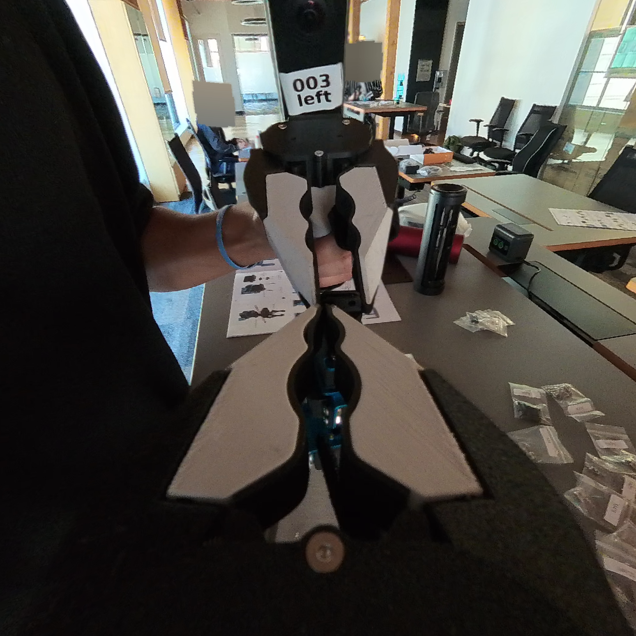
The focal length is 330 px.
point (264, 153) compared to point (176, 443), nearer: Point (176, 443)
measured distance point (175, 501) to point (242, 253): 0.304 m
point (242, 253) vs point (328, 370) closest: Point (328, 370)
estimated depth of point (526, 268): 0.683 m
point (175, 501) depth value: 0.062 m
